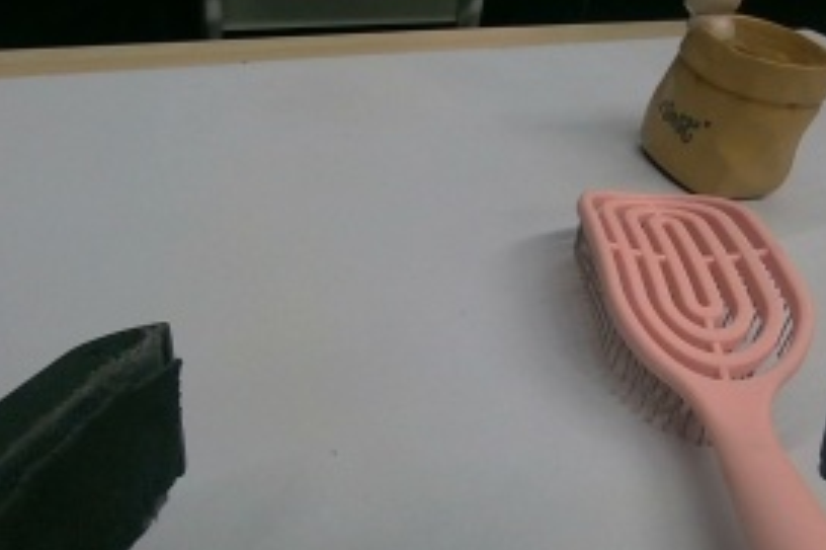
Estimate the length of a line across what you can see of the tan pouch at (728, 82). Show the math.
Actual span ~ 7.4 cm
Edge pixels: (676, 56), (809, 123)
Span in pixels = sqrt((809 - 676)**2 + (123 - 56)**2) = 149 px
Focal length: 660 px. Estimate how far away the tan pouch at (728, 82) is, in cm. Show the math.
Distance = focal length * actual span / span in pixels = 660 * 7.4 / 149 = 32.8 cm
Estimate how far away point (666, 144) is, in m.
0.360
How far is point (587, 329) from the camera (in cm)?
25.7
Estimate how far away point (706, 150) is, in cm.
34.0
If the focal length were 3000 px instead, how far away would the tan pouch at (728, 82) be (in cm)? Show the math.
Distance = focal length * actual span / span in pixels = 3000 * 7.4 / 149 = 149.0 cm
